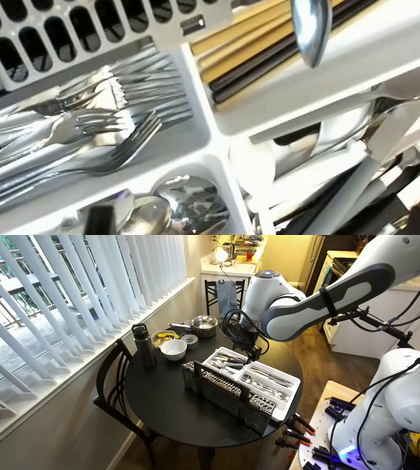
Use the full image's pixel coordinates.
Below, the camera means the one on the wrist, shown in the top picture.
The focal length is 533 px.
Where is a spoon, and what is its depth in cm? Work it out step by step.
Position in the image: (309, 6)
Endpoints: (291, 9), (329, 3)
Size in the image = sqrt((329 - 291)^2 + (9 - 3)^2) = 38 px
Real size ≈ 1.6 cm
Depth = focal length * real size / size in the image = 533 * 1.6 / 38 = 22.4 cm
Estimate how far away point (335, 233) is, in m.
0.444
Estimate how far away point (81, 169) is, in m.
0.399
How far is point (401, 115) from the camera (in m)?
0.412
